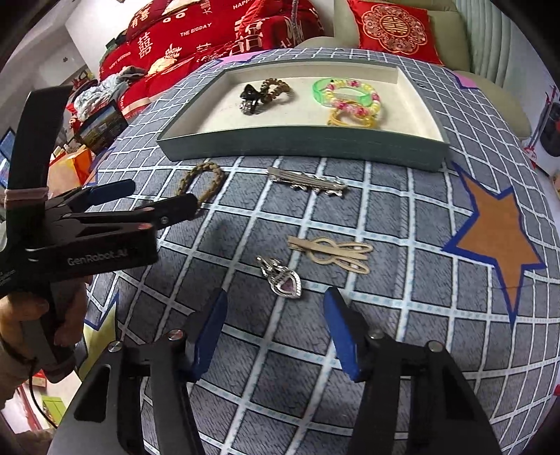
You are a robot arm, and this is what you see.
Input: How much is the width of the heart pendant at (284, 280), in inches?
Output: 0.7 inches
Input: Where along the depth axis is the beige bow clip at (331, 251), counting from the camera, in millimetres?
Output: 136 millimetres
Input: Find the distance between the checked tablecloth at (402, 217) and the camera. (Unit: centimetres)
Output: 13.8 centimetres
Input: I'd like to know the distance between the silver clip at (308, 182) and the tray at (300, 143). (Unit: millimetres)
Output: 37 millimetres
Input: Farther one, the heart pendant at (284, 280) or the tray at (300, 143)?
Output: the tray
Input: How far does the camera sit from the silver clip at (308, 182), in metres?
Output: 0.163 metres
